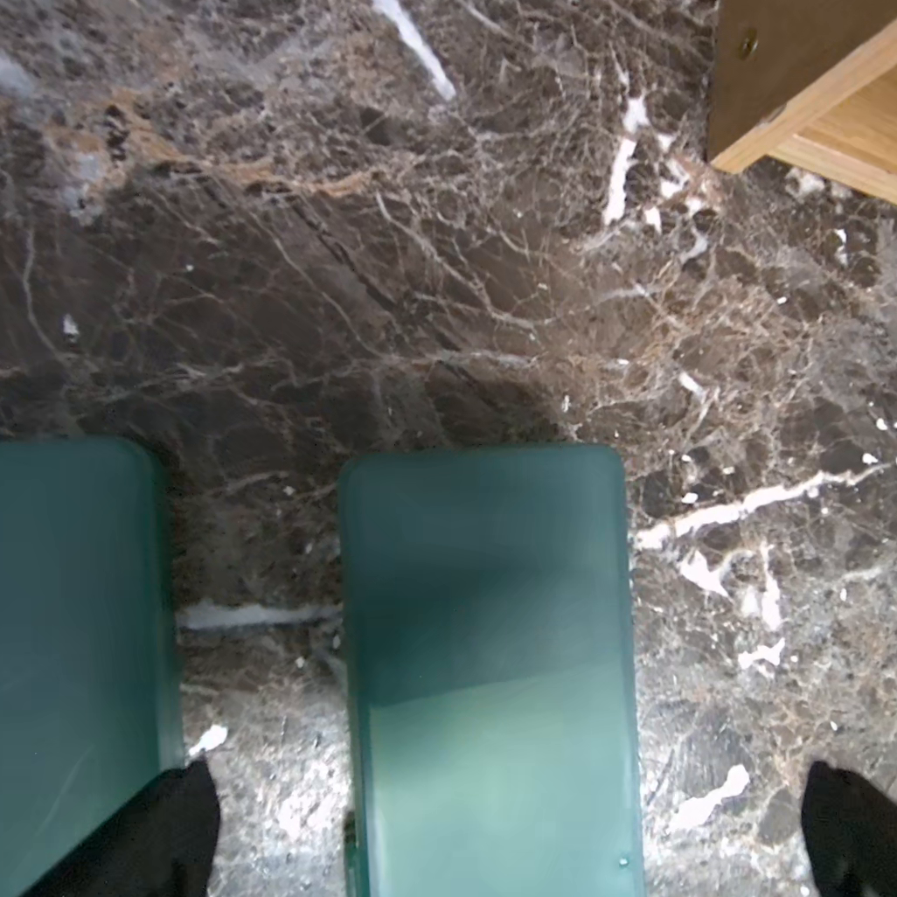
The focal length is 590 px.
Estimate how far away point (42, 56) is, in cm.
13.0
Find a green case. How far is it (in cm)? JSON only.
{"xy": [497, 881], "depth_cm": 13.2}
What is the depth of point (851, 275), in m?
0.207
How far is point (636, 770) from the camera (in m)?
0.145
